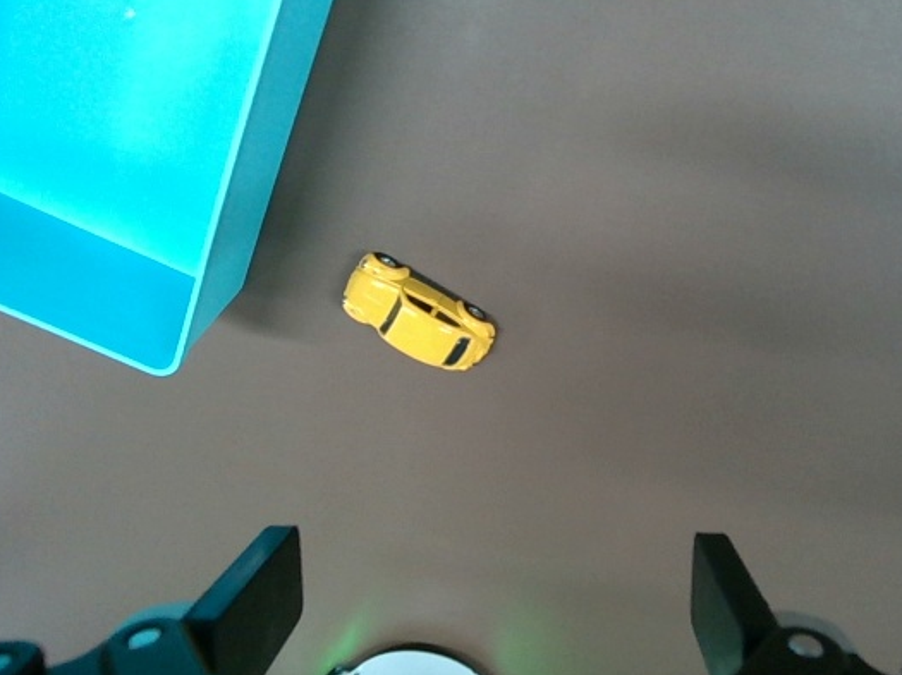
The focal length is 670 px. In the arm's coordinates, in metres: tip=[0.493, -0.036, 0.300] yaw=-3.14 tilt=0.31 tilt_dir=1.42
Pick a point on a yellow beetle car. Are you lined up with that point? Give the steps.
Yellow beetle car: at (433, 327)
Spot straight below the gripper: (544, 236)
Error right in the picture ≈ -0.073 m
Error up in the picture ≈ -0.052 m
Picture right, in the arm's axes = (cos(yaw), sin(yaw)) = (cos(-3.14), sin(-3.14)) = (-1.000, -0.002)
Picture up, in the arm's axes = (-sin(yaw), cos(yaw)) = (0.002, -1.000)
Move = error right · picture right + error up · picture up = -0.073 · (-1.000, -0.002) + (-0.052) · (0.002, -1.000) = (0.073, 0.052) m
New position = tip + move = (0.493, -0.036) + (0.073, 0.052) = (0.566, 0.016) m
Length of the move = √(0.073² + 0.052²) = 0.090 m
Lined up (within 0.02 m)? 0.090 ≥ 0.02, so no
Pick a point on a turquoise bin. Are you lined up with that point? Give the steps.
Turquoise bin: at (153, 26)
Spot straight below the gripper: (544, 236)
Error right in the picture ≈ -0.235 m
Error up in the picture ≈ 0.135 m
Picture right, in the arm's axes = (cos(yaw), sin(yaw)) = (cos(-3.14), sin(-3.14)) = (-1.000, -0.002)
Picture up, in the arm's axes = (-sin(yaw), cos(yaw)) = (0.002, -1.000)
Move = error right · picture right + error up · picture up = -0.235 · (-1.000, -0.002) + 0.135 · (0.002, -1.000) = (0.235, -0.135) m
New position = tip + move = (0.493, -0.036) + (0.235, -0.135) = (0.728, -0.171) m
Length of the move = √(0.235² + (-0.135)²) = 0.271 m
Lined up (within 0.02 m)? 0.271 ≥ 0.02, so no
